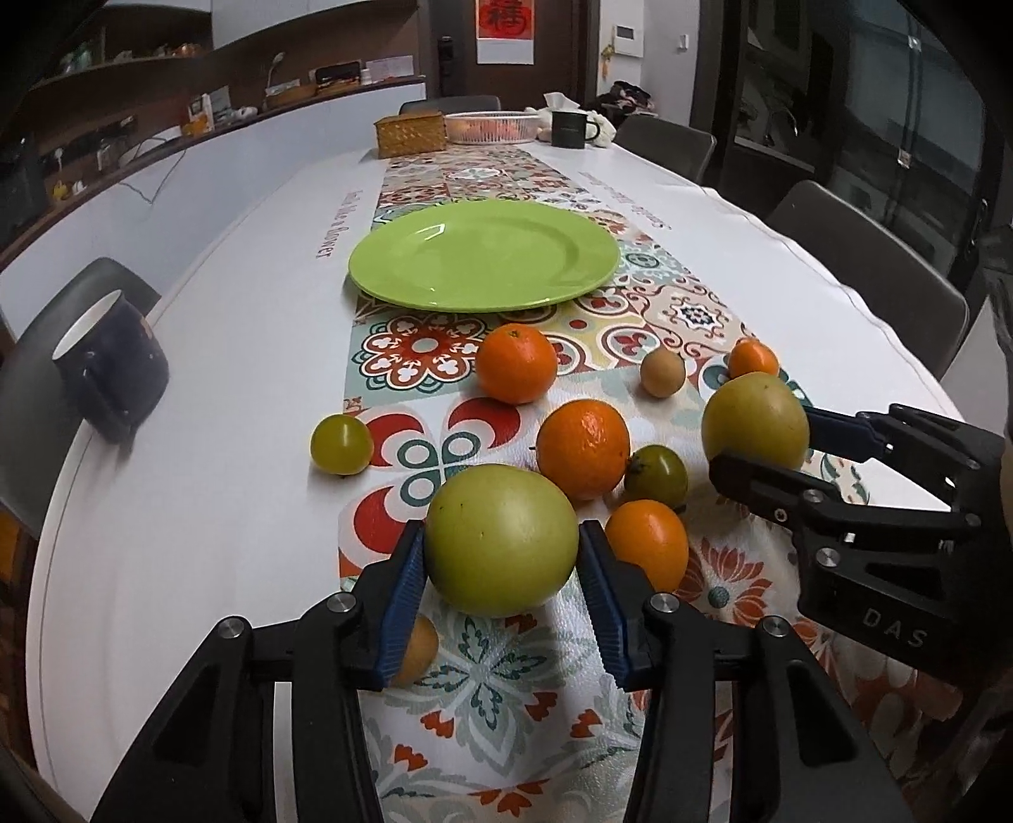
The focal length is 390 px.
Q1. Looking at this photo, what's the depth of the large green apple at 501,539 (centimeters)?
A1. 9.9 centimeters

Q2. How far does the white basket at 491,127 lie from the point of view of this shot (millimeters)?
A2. 702 millimeters

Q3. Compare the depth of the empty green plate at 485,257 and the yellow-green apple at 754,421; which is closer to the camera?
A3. the yellow-green apple

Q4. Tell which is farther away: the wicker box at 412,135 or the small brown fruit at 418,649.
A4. the wicker box

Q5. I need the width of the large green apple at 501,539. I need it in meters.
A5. 0.044 meters

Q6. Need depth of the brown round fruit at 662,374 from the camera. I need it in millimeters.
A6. 186 millimeters

